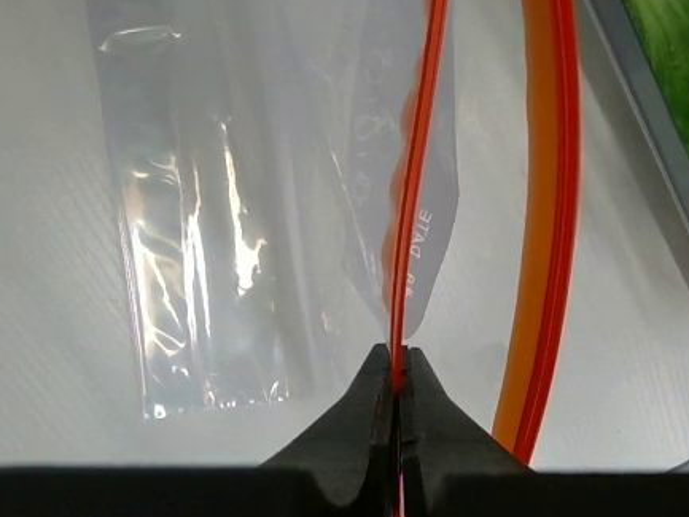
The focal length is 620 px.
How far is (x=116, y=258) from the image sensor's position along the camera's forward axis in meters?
0.288

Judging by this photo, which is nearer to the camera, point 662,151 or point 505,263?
point 662,151

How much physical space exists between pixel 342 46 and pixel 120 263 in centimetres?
13.8

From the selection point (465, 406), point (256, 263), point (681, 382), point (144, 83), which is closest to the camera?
point (465, 406)

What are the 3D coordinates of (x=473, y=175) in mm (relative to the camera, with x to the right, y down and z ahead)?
(63, -40, 300)

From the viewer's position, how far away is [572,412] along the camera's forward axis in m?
0.355

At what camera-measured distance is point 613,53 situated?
0.203 m

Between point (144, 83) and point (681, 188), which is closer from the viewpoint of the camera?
point (681, 188)

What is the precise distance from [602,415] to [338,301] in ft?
0.598

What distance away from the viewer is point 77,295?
0.952ft

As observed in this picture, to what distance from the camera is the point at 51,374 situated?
30.0 centimetres

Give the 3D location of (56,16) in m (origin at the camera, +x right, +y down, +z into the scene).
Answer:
(-0.111, -0.094, 0.255)

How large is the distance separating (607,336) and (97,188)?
27.3 cm

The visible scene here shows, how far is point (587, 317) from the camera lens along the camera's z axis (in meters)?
0.335

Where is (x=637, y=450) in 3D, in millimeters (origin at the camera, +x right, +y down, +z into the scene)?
(186, 122, 372)

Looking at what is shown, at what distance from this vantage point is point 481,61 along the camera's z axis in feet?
0.929

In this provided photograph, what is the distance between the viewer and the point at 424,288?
315 millimetres

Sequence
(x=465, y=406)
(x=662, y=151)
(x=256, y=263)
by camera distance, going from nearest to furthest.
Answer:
(x=465, y=406)
(x=662, y=151)
(x=256, y=263)

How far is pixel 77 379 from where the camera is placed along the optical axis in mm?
302

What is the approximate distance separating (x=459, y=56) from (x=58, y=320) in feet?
0.713

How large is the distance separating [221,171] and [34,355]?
121mm

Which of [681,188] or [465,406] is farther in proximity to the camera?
[681,188]

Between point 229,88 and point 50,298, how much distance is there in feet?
0.404
